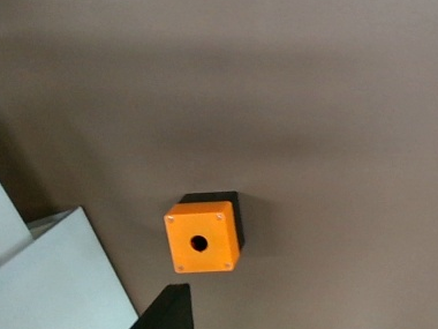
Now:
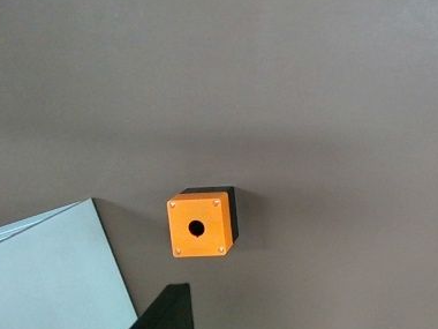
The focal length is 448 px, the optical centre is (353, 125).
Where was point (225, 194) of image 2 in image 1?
[228, 204]
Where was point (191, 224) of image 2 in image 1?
[193, 239]
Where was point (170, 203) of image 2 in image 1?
[167, 217]
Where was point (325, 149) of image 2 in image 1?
[337, 151]
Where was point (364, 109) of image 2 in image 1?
[381, 106]
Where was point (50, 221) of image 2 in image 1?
[35, 243]
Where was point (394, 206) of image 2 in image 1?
[413, 209]
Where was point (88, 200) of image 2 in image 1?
[77, 209]
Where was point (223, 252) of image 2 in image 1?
[229, 266]
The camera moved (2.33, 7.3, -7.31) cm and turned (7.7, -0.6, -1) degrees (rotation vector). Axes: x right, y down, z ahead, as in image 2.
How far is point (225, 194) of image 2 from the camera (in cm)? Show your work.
In image 1: (228, 204)
Lens distortion: small
Corrected for the turn = (228, 204) rotated by (-7.7, 0.6, 1) degrees = (227, 265)
Shift in y = 265 − 194 = 71 px
Pixels from centre = 265 − 125 = 140 px
Depth = (focal length × move down − pixels from centre × move ahead) ÷ shift = (448 × 7.3 − 140 × (-7.31)) ÷ 71 = (3270.4 − (-1023.4)) ÷ 71 = 4293.8 ÷ 71 = 60.5 cm
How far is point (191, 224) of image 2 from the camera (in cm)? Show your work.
In image 1: (193, 239)
Lens distortion: small
Corrected for the turn = (193, 239) rotated by (-7.7, 0.6, 1) degrees = (189, 302)
Shift in y = 302 − 224 = 78 px
Pixels from centre = 302 − 125 = 177 px
Depth = (focal length × move down − pixels from centre × move ahead) ÷ shift = (448 × 7.3 − 177 × (-7.31)) ÷ 78 = (3270.4 − (-1293.87)) ÷ 78 = 4564.27 ÷ 78 = 58.5 cm
